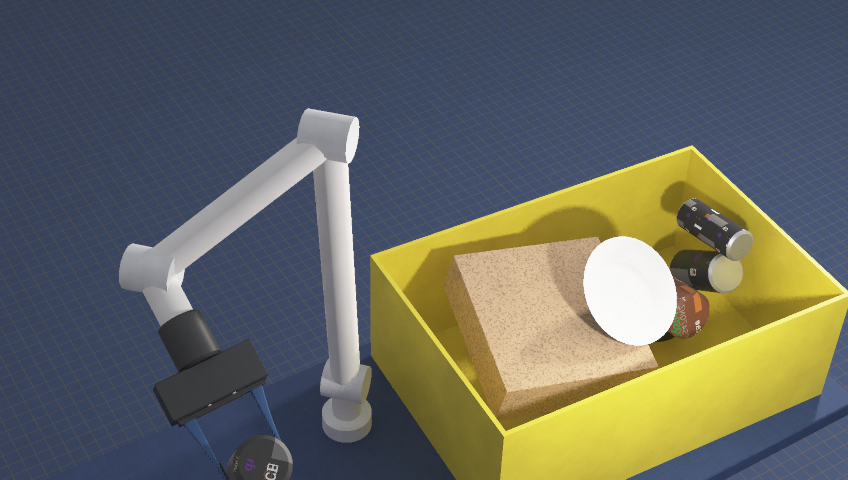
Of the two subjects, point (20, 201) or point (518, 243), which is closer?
point (518, 243)

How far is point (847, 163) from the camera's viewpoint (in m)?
3.892

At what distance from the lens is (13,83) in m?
4.086

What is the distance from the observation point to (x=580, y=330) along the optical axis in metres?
2.128

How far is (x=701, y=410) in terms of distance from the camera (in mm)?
2121

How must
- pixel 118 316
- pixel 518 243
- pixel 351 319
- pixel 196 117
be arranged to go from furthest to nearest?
pixel 196 117
pixel 118 316
pixel 518 243
pixel 351 319

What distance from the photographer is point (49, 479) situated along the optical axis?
211.5cm

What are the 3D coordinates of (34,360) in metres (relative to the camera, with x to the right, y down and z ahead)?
(-0.896, 0.277, 3.291)

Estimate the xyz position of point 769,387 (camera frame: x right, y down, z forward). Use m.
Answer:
(0.526, 0.225, 2.178)

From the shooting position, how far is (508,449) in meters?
1.933

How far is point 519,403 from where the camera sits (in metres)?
2.071

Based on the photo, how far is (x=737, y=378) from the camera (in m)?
2.115

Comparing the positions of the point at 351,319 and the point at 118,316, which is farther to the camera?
the point at 118,316

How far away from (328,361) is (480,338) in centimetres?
22.9

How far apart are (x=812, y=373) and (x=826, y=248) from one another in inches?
58.61

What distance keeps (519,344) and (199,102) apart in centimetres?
216.3

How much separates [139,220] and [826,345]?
2.006 metres
